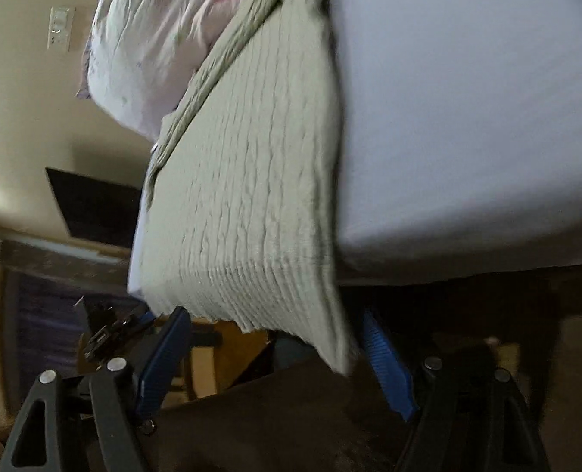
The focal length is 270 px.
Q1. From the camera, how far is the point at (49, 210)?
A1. Approximately 1649 mm.

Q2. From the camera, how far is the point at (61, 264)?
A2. Approximately 2624 mm.

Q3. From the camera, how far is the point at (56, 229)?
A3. Approximately 2061 mm.

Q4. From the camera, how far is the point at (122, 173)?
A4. Approximately 1326 mm.

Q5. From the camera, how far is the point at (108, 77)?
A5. Approximately 470 mm.

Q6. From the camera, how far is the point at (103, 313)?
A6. Approximately 380 mm.

